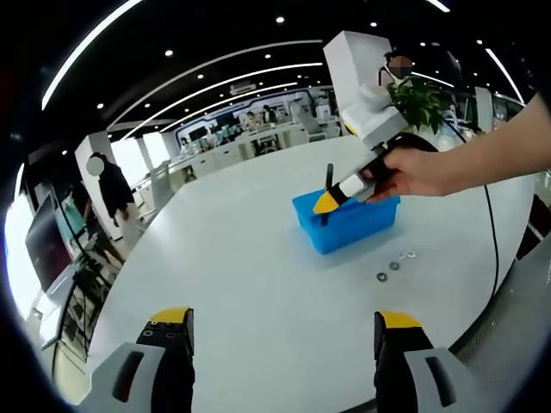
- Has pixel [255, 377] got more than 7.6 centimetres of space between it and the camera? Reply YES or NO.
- YES
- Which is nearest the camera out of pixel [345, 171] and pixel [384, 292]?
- Pixel [384, 292] is closer to the camera.
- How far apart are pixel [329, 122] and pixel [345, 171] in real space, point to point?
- The distance is about 268.9 centimetres.
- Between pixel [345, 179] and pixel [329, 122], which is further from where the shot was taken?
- Looks like pixel [329, 122].
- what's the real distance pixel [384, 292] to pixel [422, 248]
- Looks like 11.1 centimetres.
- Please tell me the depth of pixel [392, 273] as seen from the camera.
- Looks like 21.7 centimetres.
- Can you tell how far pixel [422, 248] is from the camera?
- Looks like 23.1 centimetres.
